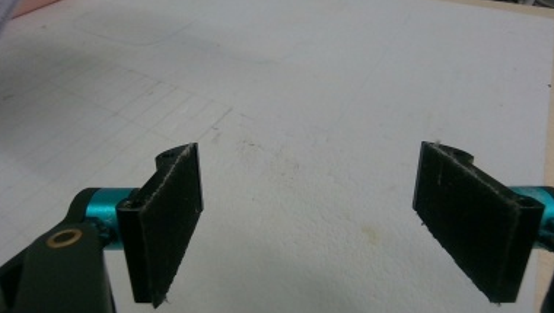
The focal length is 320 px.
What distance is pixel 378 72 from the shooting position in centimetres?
25.9

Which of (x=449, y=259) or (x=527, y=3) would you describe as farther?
(x=527, y=3)

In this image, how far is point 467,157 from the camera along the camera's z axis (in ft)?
0.28

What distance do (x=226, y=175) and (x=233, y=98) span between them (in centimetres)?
7.7

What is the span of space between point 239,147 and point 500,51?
24.1 cm

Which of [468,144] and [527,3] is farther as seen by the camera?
[527,3]

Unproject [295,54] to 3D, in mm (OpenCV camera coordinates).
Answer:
(16, -93, 285)

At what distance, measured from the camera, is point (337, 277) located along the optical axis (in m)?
0.15

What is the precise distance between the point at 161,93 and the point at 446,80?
0.23m

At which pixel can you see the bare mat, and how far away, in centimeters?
(309, 86), 25.1 centimeters

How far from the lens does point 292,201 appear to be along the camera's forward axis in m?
0.18

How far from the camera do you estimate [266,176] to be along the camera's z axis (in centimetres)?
19.2

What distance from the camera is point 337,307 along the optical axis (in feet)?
0.46

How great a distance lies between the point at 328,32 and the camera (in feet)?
1.01

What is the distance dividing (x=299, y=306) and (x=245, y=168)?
87 mm

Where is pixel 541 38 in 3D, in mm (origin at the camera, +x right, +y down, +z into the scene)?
(238, -106, 282)

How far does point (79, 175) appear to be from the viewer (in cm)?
20.1

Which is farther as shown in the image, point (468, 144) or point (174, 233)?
point (468, 144)
